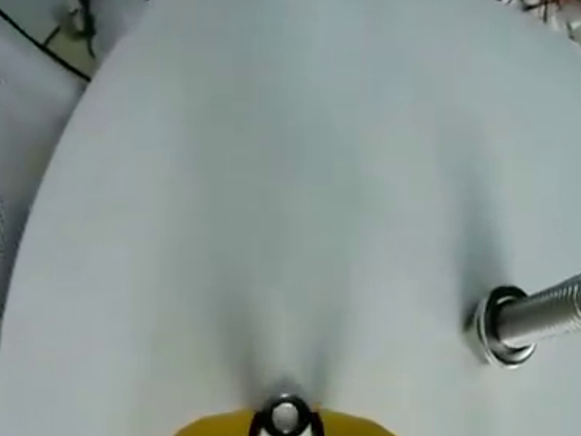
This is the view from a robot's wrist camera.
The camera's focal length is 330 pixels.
The point at <142, 131> vs the small metal washer at <287, 417>, which is nearer the lens?
the small metal washer at <287, 417>
depth check: the point at <485, 107> vs the bolt at <536, 314>, which is farther
the point at <485, 107>
What distance separates the bolt at <536, 314> from the point at <142, 131>? [m]
approximately 0.206 meters
